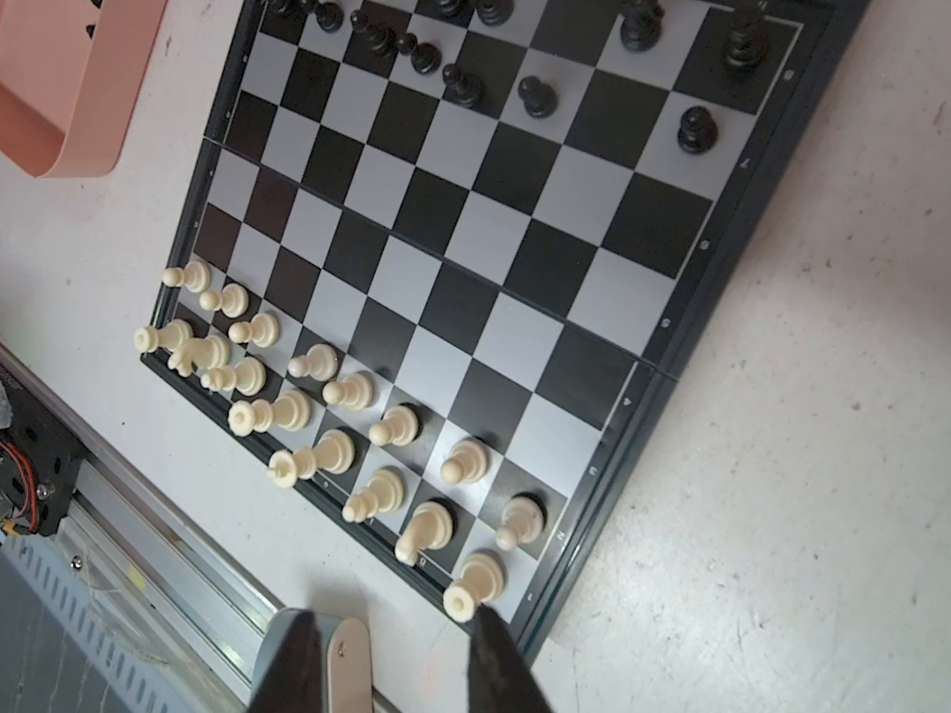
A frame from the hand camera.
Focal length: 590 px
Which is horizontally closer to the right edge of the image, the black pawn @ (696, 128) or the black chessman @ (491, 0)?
the black pawn
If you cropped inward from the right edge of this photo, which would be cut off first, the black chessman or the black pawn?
the black pawn
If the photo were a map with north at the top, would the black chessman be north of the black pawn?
yes
